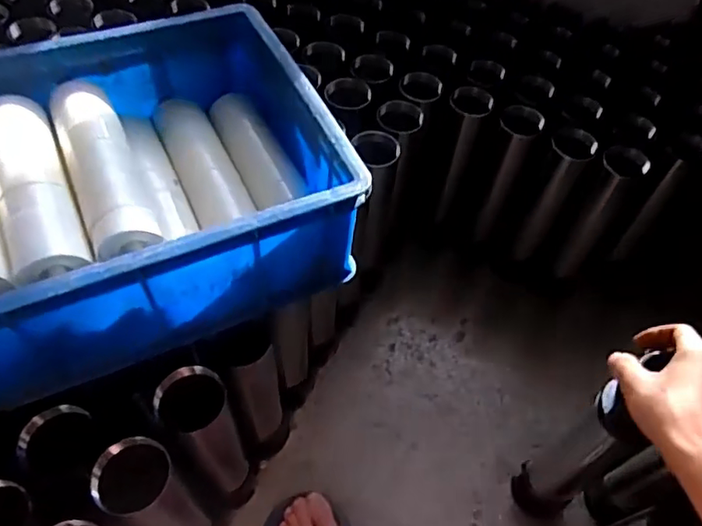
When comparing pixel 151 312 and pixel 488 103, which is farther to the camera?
pixel 488 103

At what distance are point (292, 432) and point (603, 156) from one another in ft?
1.879

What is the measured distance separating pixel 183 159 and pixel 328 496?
464mm

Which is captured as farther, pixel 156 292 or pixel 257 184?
pixel 257 184

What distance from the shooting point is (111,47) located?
1.914ft

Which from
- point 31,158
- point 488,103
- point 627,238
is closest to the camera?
point 31,158

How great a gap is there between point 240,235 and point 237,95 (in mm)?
277

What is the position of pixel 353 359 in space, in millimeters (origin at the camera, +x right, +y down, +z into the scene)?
(4, 150, 872)

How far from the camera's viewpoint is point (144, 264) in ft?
1.385

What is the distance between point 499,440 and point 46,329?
2.021 feet

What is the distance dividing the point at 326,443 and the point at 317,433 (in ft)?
0.065

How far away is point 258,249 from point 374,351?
1.433 ft

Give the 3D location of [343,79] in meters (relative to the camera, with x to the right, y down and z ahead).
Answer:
(-0.009, -0.258, 0.791)

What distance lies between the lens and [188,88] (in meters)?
0.640

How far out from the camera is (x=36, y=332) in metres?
0.447

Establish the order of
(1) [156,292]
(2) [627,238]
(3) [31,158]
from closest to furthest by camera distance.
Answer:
(1) [156,292] → (3) [31,158] → (2) [627,238]

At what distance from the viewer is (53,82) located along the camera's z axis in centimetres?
58.8

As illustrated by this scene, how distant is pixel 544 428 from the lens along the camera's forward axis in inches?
32.13

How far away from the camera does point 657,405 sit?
40.6 centimetres

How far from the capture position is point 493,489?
77.1 cm

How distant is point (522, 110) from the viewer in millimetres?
775

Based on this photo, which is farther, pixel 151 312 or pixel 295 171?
pixel 295 171

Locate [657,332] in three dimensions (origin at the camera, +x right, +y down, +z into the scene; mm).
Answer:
(273, 62, 490)
